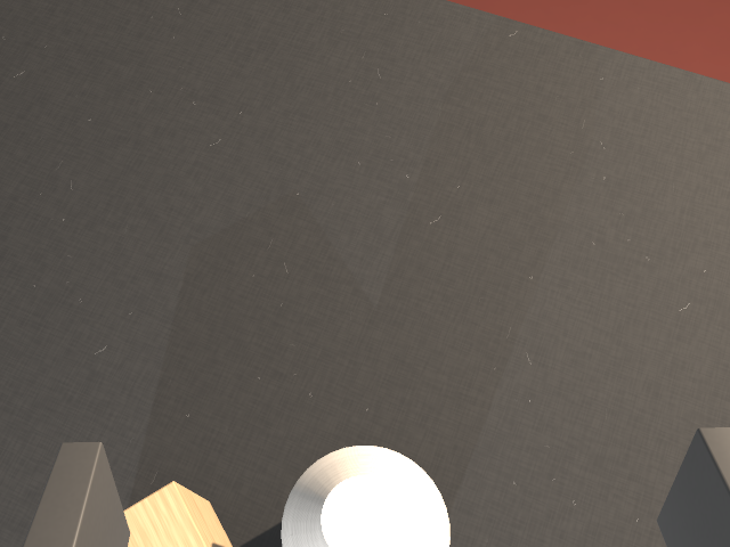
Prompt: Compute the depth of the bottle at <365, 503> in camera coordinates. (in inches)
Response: 10.7 in

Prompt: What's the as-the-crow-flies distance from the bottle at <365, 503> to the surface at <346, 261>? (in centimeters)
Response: 22.6 cm

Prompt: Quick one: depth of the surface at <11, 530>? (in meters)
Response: 0.420 m

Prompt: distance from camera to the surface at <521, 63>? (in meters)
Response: 0.535 m

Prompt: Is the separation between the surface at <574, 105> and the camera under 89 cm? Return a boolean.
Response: True

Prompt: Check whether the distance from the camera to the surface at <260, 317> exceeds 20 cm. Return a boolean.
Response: True

